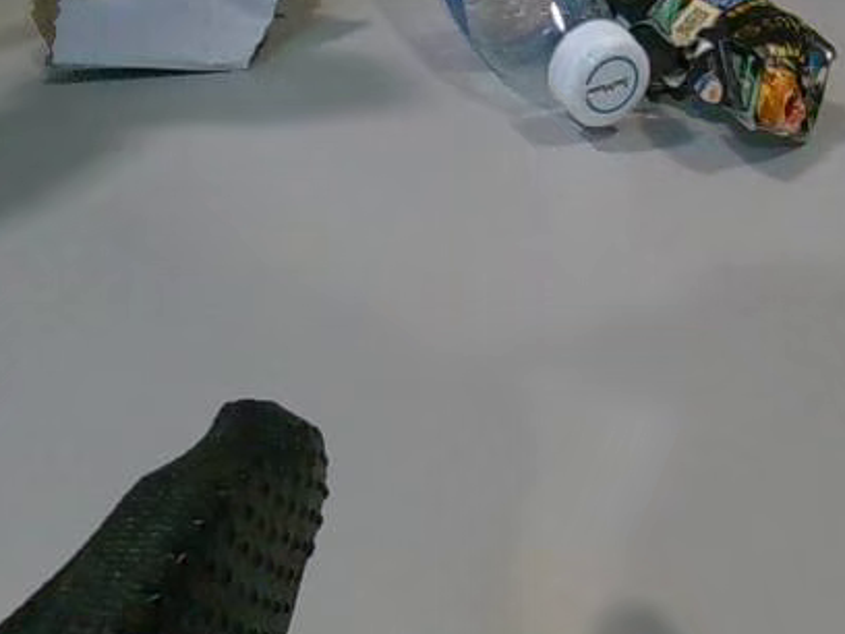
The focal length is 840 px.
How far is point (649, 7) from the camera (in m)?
0.306
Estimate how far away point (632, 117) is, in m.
0.289
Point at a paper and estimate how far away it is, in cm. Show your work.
Position in the image: (195, 11)
Edges: (46, 40), (276, 0)
Span in pixels = sqrt((276 - 46)^2 + (40 - 0)^2) = 233 px
Real span ≈ 8.6 cm
Distance = focal length * real span / span in pixels = 840 * 8.6 / 233 = 31.0 cm
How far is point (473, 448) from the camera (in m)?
0.180
